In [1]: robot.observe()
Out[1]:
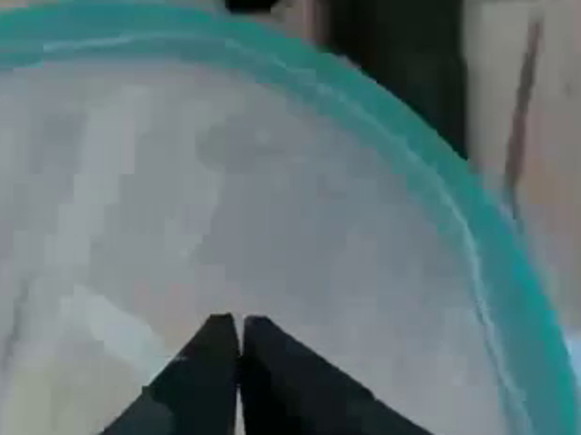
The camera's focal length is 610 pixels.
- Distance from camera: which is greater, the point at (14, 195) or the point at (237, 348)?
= point at (14, 195)
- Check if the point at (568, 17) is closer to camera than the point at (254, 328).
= Nope.
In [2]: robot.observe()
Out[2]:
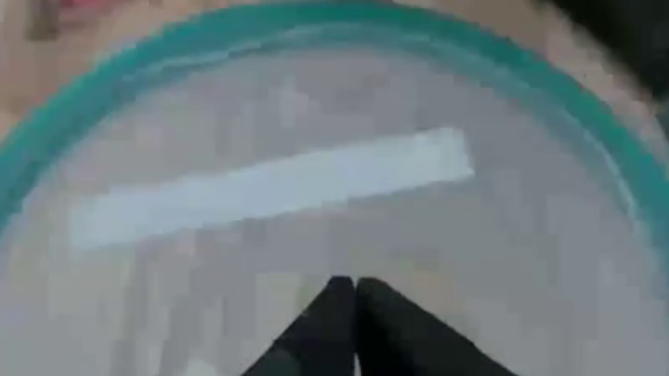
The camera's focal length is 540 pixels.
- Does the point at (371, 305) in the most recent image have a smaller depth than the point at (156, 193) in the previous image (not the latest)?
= Yep.
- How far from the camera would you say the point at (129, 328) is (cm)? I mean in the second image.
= 17.0
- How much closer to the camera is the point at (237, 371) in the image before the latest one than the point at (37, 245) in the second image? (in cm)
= 9.3
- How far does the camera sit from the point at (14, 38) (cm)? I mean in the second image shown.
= 18.0
